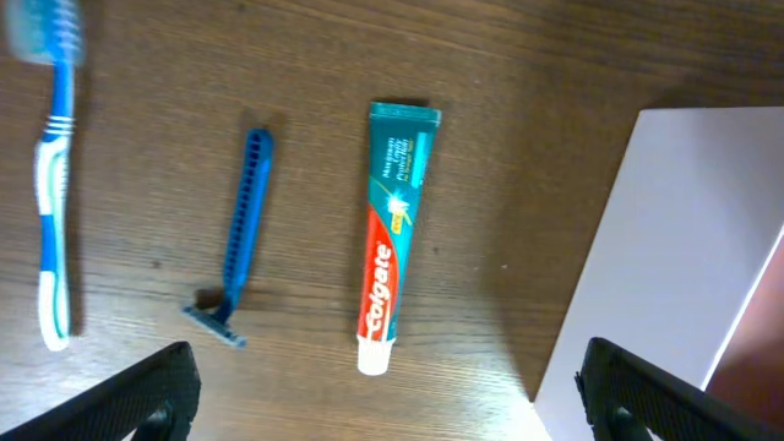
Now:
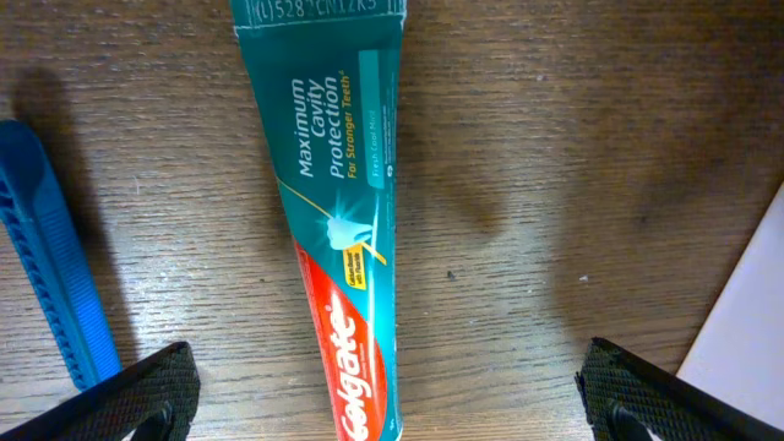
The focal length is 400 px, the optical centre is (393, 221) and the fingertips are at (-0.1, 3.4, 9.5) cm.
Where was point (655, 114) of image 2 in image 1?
[538, 186]
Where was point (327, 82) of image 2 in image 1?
[404, 141]
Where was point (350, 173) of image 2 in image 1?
[405, 179]
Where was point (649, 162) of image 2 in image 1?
[537, 208]
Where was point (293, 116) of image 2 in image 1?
[386, 151]
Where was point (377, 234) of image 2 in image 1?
[411, 209]
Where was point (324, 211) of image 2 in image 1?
[389, 193]
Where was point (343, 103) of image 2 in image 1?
[408, 150]
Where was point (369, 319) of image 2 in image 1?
[398, 251]
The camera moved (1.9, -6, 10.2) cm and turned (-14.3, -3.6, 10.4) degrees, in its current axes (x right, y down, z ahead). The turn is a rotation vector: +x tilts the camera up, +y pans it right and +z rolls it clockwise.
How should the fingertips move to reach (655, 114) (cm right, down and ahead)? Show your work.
In image 1: (538, 186)
Lens distortion: small
With the camera's turn undone = (538, 186) rotated by (14.3, 3.6, -10.4) degrees = (559, 48)
Shift in x = 559 - 655 = -96 px
Pixels from centre = 559 - 393 = 166 px
Depth = (focal length × move right - pixels from centre × move ahead) / shift = (400 × 1.9 - 166 × 10.2) / (-96) = (760 - 1693.2) / (-96) = -933.2 / (-96) = 9.7 cm
Right of the camera ≈ 6.5 cm
Down from the camera ≈ -2.6 cm
Offset = (right, down, depth) - fingertips = (6.5, -2.6, 9.7) - (-0.1, 3.4, 9.5) = (6.6, -6.0, 0.2) cm
Between the fingers? no
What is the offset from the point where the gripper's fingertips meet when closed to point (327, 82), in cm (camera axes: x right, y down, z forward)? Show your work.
In image 1: (404, 141)
Lens distortion: small
With the camera's turn undone = (404, 141) rotated by (14.3, 3.6, -10.4) degrees = (406, 26)
Shift in x = 406 - 327 = 79 px
Pixels from centre = 406 - 393 = 13 px
Depth = (focal length × move right - pixels from centre × move ahead) / shift = (400 × 1.9 - 13 × 10.2) / 79 = (760 - 132.6) / 79 = 627.4 / 79 = 7.9 cm
Right of the camera = (x - centre x) × depth / focal length = (327 - 393) × 7.9 / 400 = -1.3 cm
Down from the camera = (y - centre y) × depth / focal length = (82 - 221) × 7.9 / 400 = -2.7 cm
Offset = (right, down, depth) - fingertips = (-1.3, -2.7, 7.9) - (-0.1, 3.4, 9.5) = (-1.2, -6.1, -1.6) cm
Between the fingers? no
